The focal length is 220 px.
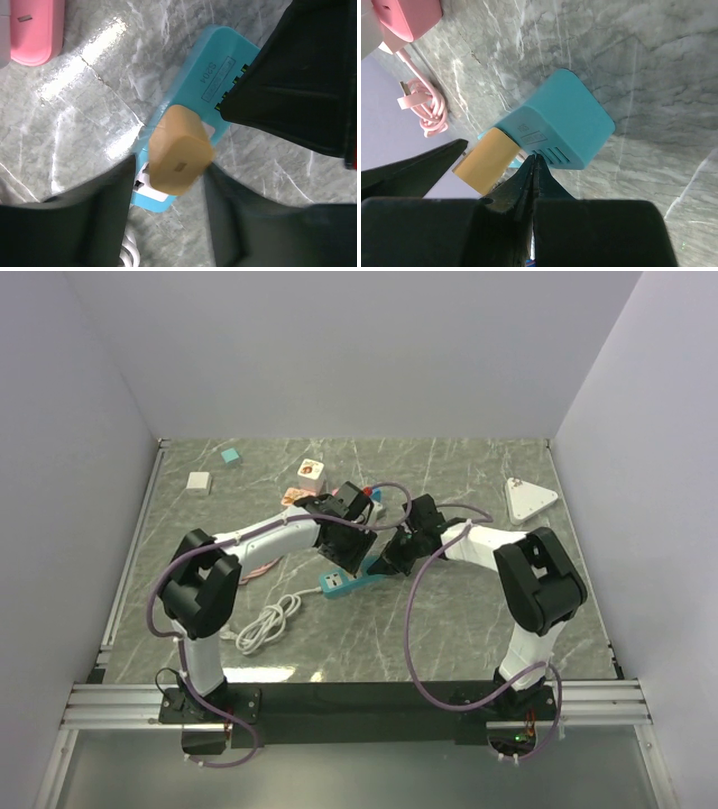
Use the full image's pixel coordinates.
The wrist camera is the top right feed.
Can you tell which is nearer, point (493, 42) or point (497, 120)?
point (493, 42)

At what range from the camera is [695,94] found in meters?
0.081

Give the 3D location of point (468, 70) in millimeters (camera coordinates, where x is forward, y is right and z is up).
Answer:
(205, -71, 58)

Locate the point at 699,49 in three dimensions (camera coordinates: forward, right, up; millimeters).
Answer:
(70, 50, 27)

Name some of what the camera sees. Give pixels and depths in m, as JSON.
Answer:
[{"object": "blue strip", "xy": [556, 131], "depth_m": 0.107}, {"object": "plug", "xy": [486, 158], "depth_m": 0.148}]

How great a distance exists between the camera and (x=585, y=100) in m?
0.114

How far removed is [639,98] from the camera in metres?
0.100

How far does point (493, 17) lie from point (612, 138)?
0.329 feet

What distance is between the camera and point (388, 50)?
0.235 m

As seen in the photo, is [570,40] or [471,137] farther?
[471,137]

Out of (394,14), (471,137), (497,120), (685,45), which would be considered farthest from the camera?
(471,137)

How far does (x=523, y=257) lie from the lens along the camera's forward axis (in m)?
0.077

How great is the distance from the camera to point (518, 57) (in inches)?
5.40

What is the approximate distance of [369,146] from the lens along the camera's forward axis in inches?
23.05

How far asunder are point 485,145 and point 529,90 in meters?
0.050

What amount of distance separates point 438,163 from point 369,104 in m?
0.553

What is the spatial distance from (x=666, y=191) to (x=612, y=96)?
0.251 ft

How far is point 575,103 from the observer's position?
11.2 centimetres
